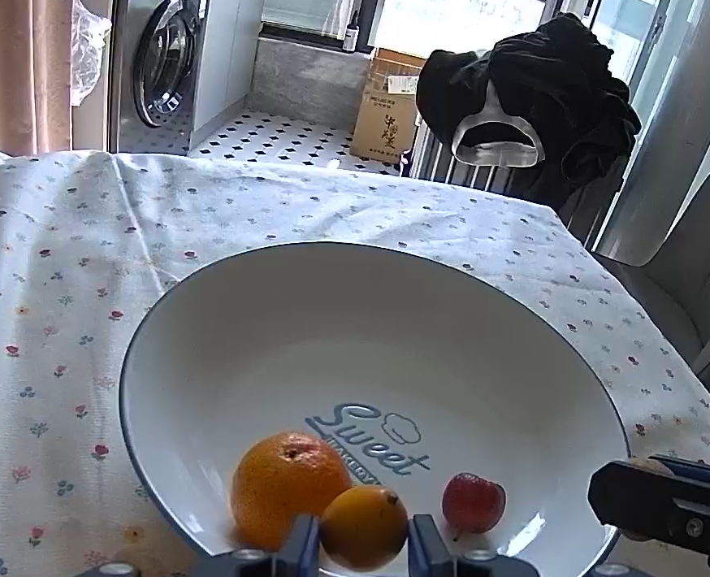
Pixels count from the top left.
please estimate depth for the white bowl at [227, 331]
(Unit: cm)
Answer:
Approx. 26.4 centimetres
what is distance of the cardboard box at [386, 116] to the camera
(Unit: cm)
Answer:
Approx. 238.3 centimetres
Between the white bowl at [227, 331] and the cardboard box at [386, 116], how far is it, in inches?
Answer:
Approx. 88.4 inches
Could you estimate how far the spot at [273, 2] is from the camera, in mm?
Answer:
Approx. 2596 millimetres
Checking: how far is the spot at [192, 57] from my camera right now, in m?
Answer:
Approx. 1.909 metres
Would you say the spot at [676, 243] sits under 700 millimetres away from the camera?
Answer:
No
